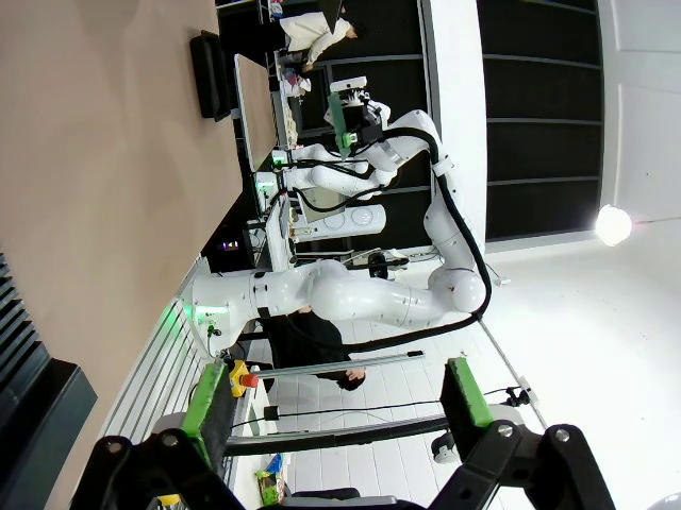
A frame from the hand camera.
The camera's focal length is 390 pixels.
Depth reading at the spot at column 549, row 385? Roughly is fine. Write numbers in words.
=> two hundred ninety centimetres
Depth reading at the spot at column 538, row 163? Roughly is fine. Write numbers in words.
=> four hundred eighty-two centimetres
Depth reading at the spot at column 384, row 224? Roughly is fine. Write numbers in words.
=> five hundred centimetres
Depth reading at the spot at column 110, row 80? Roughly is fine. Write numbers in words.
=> thirty-four centimetres
